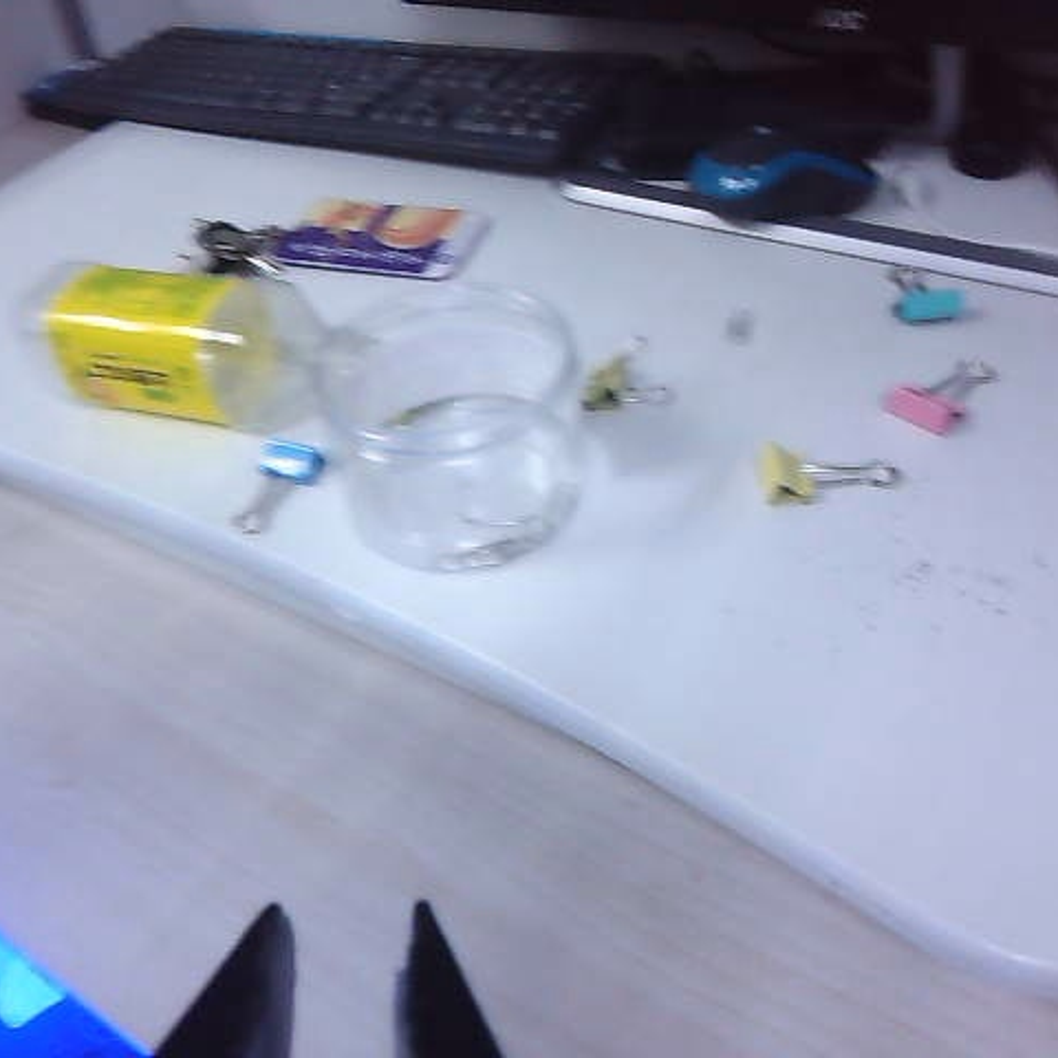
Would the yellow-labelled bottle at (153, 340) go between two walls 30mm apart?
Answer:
No.
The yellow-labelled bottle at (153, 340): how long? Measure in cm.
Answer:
12.5cm.
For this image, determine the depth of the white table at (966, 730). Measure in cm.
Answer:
30.5cm.
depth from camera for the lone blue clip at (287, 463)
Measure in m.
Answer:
0.432m.
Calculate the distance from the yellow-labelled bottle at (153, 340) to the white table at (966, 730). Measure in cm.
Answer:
34.5cm.
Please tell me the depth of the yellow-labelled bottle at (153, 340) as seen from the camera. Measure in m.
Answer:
0.437m.
